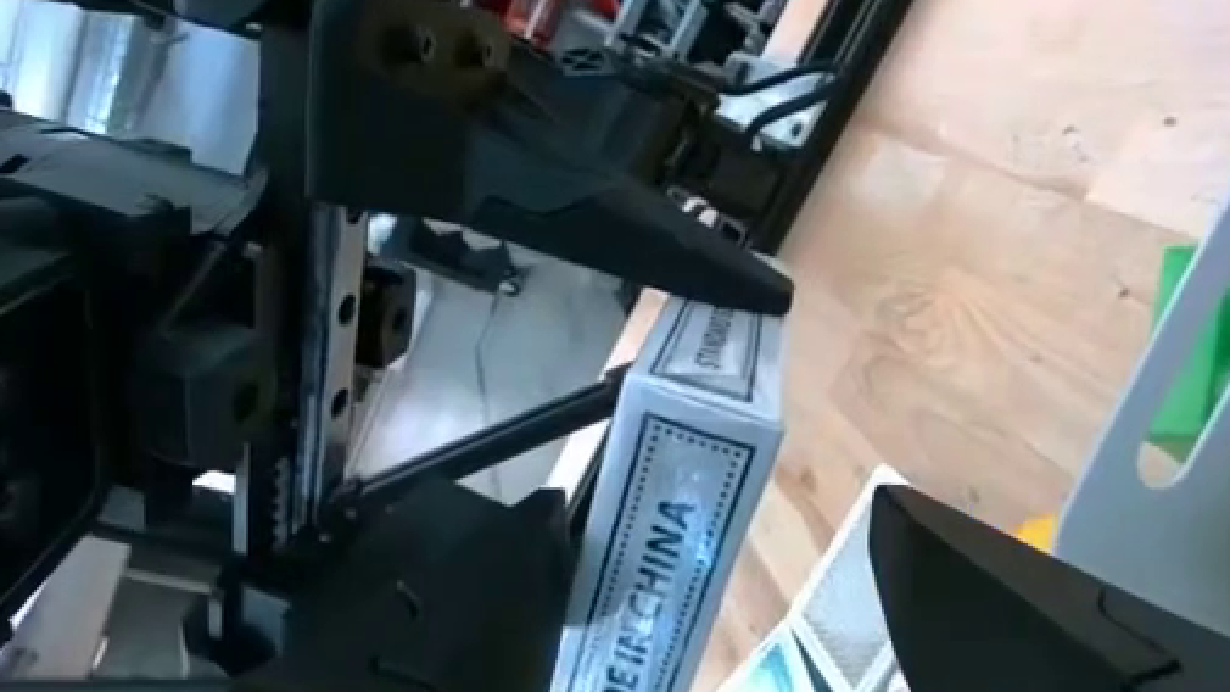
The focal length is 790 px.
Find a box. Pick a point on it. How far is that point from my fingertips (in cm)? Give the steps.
Where the fingertips would meet: pixel (718, 518), depth ≈ 10.9 cm
Box: pixel (663, 551), depth ≈ 9.6 cm
Forward = object depth - fingertip depth = 9.6 - 10.9 = -1.3 cm
Right of the fingertips ≈ -0.8 cm
Down from the fingertips ≈ 0.2 cm
Straight-line distance = sqrt(forward^2 + right^2 + down^2) = sqrt((-1.3)^2 + (-0.8)^2 + 0.2^2) = 1.5 cm
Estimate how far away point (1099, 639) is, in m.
0.063
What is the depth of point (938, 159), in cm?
41.5
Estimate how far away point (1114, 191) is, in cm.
31.2
